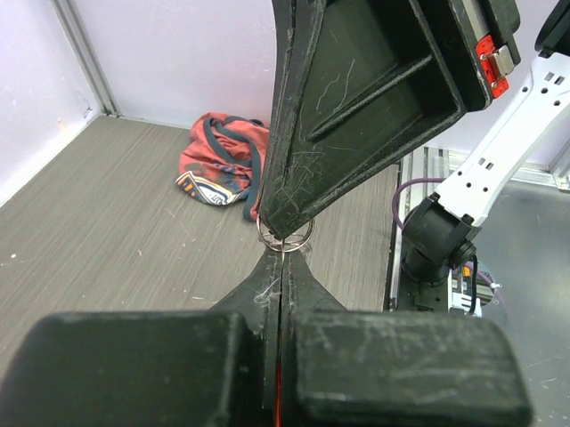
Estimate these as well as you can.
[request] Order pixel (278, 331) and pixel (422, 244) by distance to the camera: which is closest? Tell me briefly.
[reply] Comparing pixel (278, 331) and pixel (422, 244), the smaller distance from the camera belongs to pixel (278, 331).
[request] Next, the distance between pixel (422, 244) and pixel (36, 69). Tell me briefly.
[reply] A string stretched from pixel (422, 244) to pixel (36, 69) would measure 30.8 in.
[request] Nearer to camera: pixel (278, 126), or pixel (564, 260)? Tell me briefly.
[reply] Looking at pixel (278, 126) and pixel (564, 260), the camera sits closer to pixel (278, 126).
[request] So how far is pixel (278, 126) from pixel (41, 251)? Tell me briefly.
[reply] distance from pixel (278, 126) to pixel (41, 251) is roughly 24.4 in
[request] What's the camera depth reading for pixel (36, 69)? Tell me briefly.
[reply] Seen from the camera, pixel (36, 69) lies at a depth of 27.0 in.
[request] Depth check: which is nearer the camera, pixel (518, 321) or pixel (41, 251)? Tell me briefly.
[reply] Comparing pixel (518, 321) and pixel (41, 251), the smaller distance from the camera belongs to pixel (518, 321).
